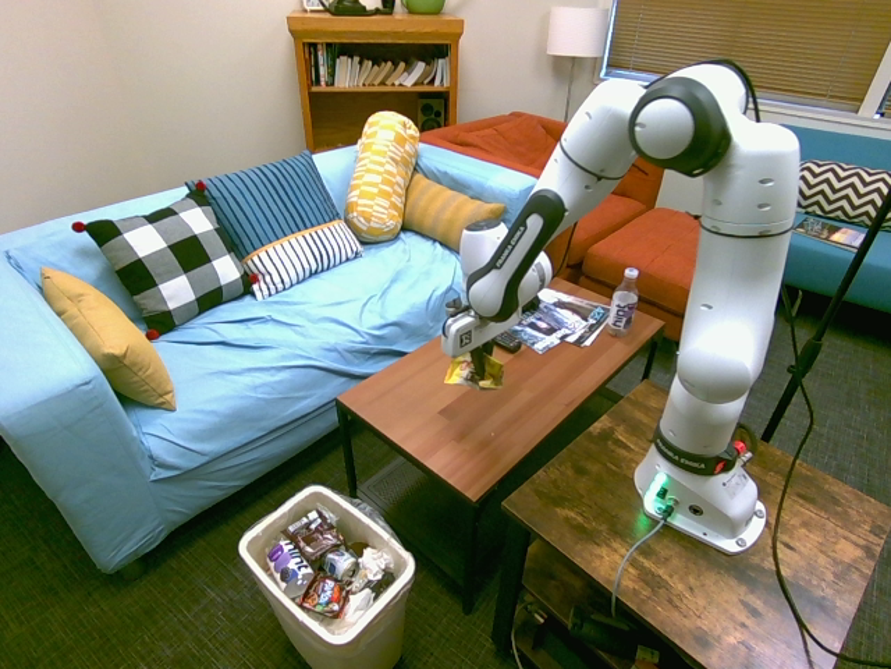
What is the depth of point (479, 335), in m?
1.105
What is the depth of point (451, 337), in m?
1.055
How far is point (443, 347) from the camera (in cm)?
108.3
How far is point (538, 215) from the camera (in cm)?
82.3
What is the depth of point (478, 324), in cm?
109.2
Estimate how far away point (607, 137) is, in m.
0.751
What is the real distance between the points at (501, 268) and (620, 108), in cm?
28.4
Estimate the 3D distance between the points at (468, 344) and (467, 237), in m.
0.217
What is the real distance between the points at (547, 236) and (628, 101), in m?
0.208
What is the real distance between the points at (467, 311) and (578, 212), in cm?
32.4
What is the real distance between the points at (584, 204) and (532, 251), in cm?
10.1
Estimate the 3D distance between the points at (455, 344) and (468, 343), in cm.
3.6
